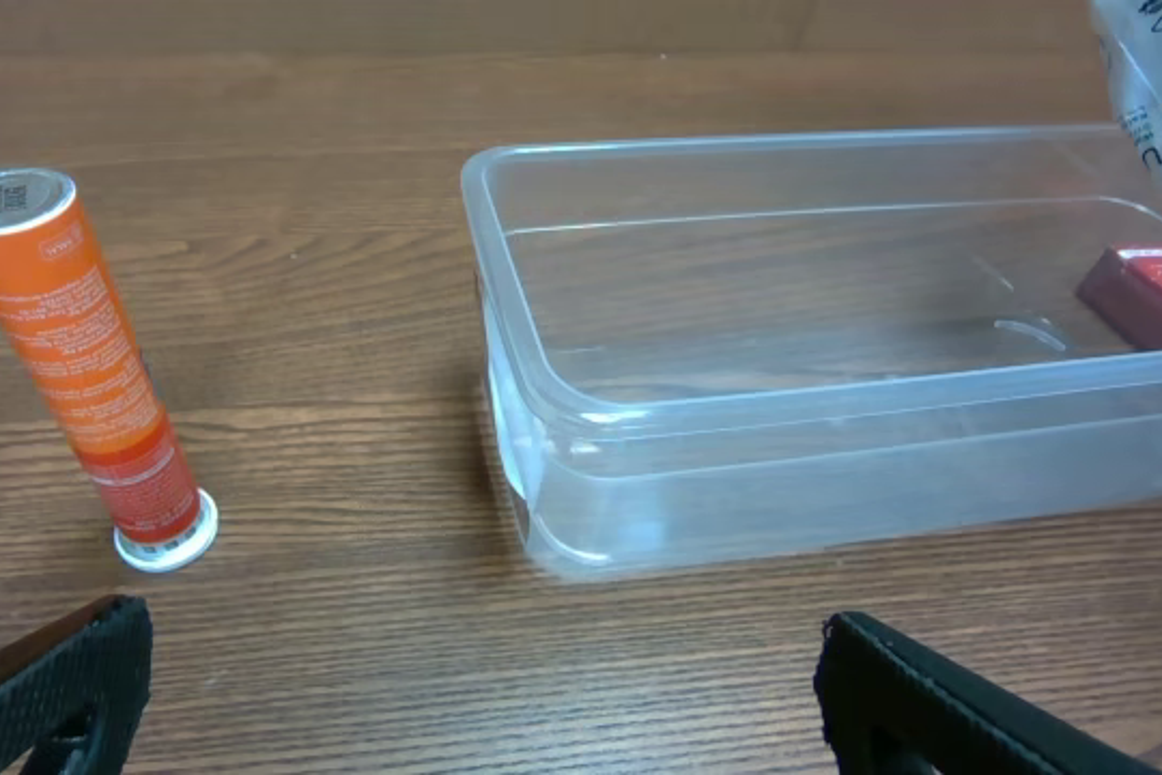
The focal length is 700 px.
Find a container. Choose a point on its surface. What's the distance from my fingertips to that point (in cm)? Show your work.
Where the fingertips would meet: pixel (476, 637), depth ≈ 9.5 cm
Container: pixel (808, 364), depth ≈ 32.5 cm
Ahead = object depth − fingertip depth = 32.5 − 9.5 = 23.0 cm
Right of the fingertips ≈ 15.2 cm
Down from the fingertips ≈ -4.6 cm
Straight-line distance = √(ahead² + right² + down²) = √(23.0² + 15.2² + (-4.6)²) = 27.9 cm
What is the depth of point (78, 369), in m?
0.17
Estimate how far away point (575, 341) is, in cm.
32.2
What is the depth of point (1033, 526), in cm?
26.9
